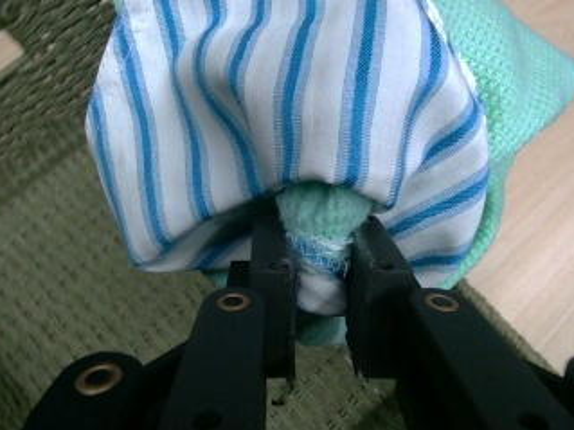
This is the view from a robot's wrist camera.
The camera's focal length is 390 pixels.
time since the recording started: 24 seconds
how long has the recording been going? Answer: it's been going for 24 seconds.
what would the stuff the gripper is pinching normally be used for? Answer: wiping or drying things
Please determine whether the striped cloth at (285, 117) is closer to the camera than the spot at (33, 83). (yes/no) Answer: Yes
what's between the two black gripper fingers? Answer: a bunched-up part of the cloths is between the gripper fingers.
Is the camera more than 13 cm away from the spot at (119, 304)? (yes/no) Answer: Yes
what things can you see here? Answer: striped cloth, green cloth, black gripper, woven surface, wood-look surface
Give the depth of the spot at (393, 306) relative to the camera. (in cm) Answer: 7.7 cm
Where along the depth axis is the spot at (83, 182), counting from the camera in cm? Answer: 31.1 cm
